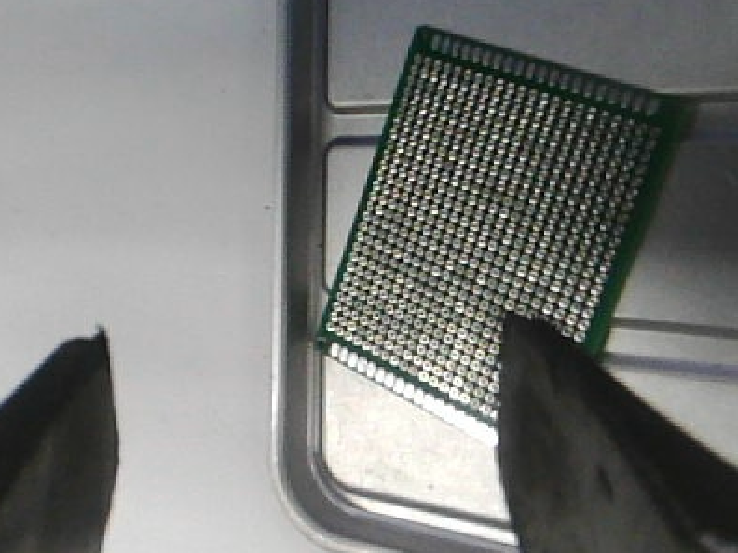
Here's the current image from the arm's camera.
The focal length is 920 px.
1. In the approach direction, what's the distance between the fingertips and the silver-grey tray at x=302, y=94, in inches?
4.6
